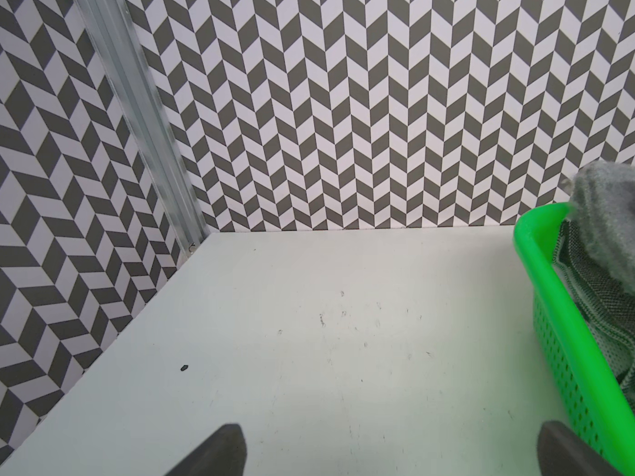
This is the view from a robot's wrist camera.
<question>Which is farther from the spot the photo was taken from, the spot at pixel (374, 368) or the spot at pixel (118, 278)? Tell me briefly.</question>
<answer>Looks like the spot at pixel (118, 278).</answer>
<question>Give the depth of the spot at pixel (403, 235) relative to the camera. Tell me briefly.</question>
<answer>The spot at pixel (403, 235) sits about 411mm away.</answer>
<question>Tell me how far into the scene the spot at pixel (48, 212) sits, measured from the camera. Tell me briefly.</question>
<answer>About 342mm.</answer>
<question>In the actual world, the spot at pixel (118, 278) is how far from the spot at pixel (316, 149)? Tell me briefly.</question>
<answer>About 294mm apart.</answer>
<question>depth of the spot at pixel (316, 149)
Tell me briefly.</question>
<answer>That's 443mm.</answer>
<question>Distance from camera to the spot at pixel (292, 264): does it exceed 820mm?</question>
<answer>No.</answer>
<question>For this image, determine the depth of the spot at pixel (554, 55). Tell me briefly.</question>
<answer>Its depth is about 341mm.</answer>
